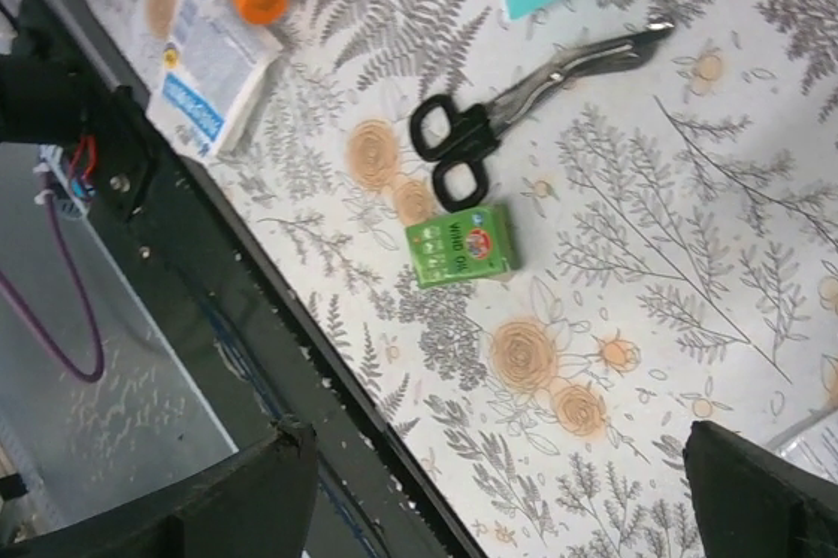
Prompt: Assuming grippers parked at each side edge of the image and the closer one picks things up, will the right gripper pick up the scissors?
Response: Yes.

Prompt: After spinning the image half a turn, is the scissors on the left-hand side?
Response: Yes.

